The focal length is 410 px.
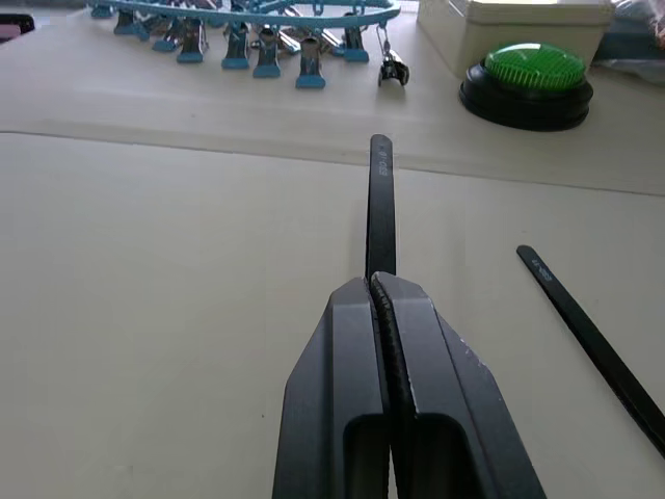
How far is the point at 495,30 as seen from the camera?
261 mm

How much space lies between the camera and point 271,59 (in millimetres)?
275

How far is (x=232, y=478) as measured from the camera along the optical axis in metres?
0.093

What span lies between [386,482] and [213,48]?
0.325 m

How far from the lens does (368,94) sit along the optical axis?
10.28 inches

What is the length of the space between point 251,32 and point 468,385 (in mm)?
316

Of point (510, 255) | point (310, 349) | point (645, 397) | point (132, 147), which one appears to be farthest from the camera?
point (132, 147)

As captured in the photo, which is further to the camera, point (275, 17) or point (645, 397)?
point (275, 17)

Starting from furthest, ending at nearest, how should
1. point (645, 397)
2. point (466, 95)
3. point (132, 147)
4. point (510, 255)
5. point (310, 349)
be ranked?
point (466, 95), point (132, 147), point (510, 255), point (645, 397), point (310, 349)

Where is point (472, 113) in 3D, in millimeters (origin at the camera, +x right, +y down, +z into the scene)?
(85, -82, 247)

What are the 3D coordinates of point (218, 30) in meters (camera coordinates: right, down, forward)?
(-0.095, -0.182, 0.339)

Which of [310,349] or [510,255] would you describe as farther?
[510,255]

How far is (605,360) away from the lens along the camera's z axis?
120 mm

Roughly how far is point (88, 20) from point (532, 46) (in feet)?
1.212

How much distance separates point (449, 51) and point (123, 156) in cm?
23.2

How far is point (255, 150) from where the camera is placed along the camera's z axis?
0.198 metres

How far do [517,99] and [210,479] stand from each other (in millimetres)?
236

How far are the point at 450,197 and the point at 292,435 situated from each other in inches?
5.51

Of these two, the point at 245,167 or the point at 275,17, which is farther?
the point at 275,17

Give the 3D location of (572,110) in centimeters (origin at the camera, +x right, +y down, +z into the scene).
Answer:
(13.4, -7.7, 22.6)

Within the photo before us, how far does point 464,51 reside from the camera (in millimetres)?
272

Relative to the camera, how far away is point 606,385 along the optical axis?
0.380ft

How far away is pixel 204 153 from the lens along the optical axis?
195 mm
